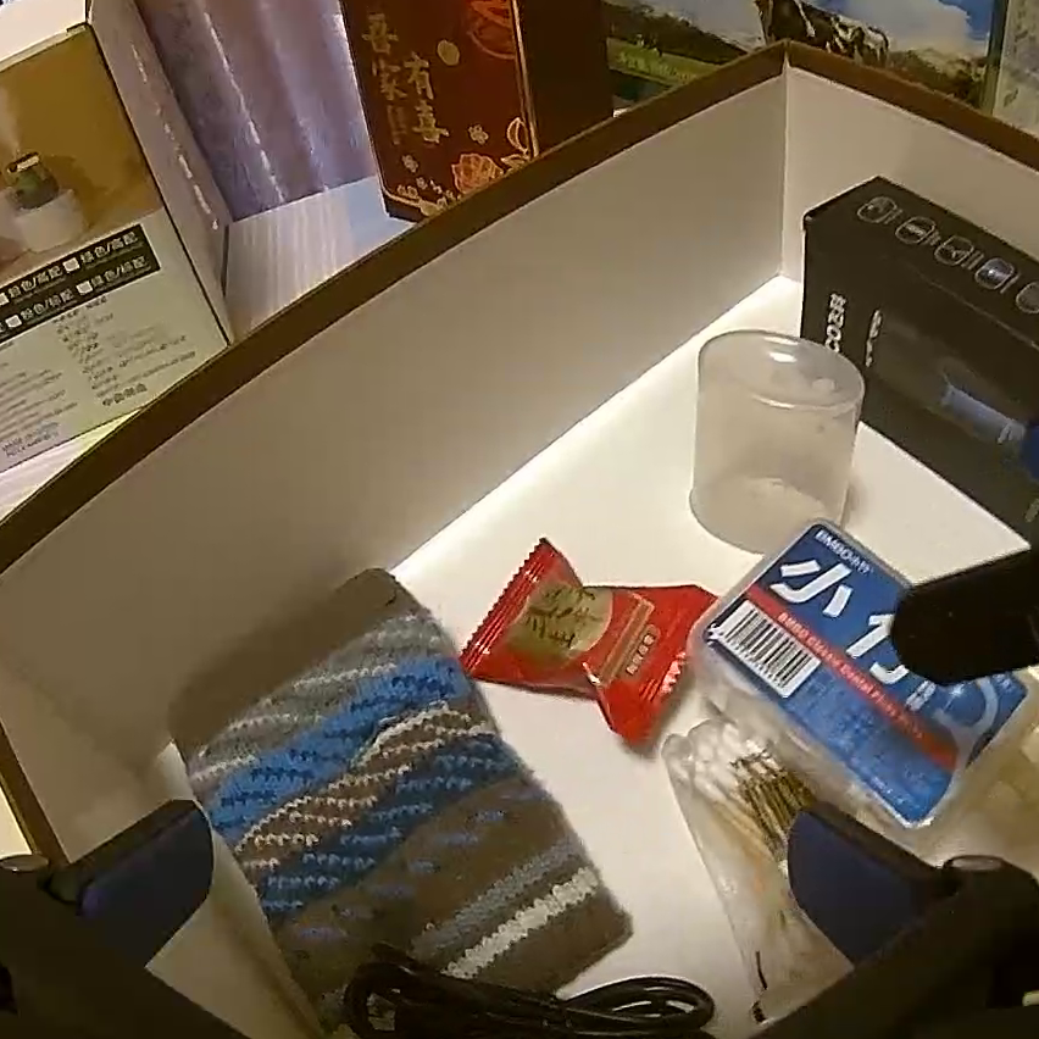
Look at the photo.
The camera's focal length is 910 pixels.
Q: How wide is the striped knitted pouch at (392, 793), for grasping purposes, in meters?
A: 0.085 meters
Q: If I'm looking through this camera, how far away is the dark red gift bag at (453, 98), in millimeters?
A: 354 millimeters
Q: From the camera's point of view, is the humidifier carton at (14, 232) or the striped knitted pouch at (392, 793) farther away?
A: the humidifier carton
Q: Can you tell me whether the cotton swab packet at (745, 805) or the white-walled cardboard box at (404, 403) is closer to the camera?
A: the cotton swab packet
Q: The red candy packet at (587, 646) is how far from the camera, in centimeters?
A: 25.5 centimeters
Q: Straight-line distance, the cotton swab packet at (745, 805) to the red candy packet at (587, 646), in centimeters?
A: 6.3 centimeters
